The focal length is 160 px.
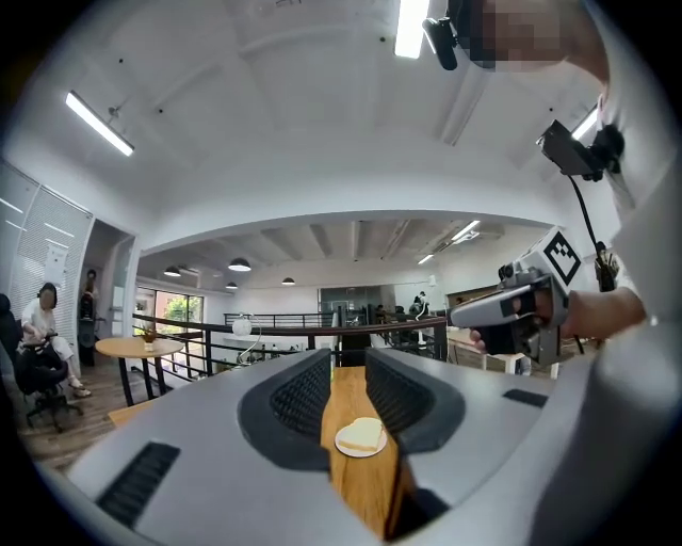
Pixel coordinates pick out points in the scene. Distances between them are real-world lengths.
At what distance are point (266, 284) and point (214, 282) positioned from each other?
91.53 inches

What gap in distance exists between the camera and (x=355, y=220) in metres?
1.767

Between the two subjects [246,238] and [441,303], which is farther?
[441,303]

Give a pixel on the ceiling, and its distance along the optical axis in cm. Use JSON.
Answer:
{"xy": [320, 128], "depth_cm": 192.2}

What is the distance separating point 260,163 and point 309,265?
5511 mm

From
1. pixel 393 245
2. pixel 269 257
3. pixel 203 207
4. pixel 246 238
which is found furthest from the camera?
pixel 269 257

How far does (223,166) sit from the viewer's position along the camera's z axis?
194.4cm

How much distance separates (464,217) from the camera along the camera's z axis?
65.40 inches

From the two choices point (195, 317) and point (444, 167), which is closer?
point (444, 167)

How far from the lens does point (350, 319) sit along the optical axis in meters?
6.903

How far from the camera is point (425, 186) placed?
1.678m

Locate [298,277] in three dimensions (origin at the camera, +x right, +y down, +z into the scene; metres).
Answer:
(-2.018, 0.250, 7.163)

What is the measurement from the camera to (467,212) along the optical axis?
1571 mm

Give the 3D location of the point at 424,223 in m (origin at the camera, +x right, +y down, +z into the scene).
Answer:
(2.422, -1.459, 4.386)

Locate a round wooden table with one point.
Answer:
(139, 346)

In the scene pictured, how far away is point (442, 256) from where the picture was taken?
6.313 metres

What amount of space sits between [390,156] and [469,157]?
1.331 meters

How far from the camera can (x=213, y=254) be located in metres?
5.434

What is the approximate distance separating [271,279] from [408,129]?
24.087ft
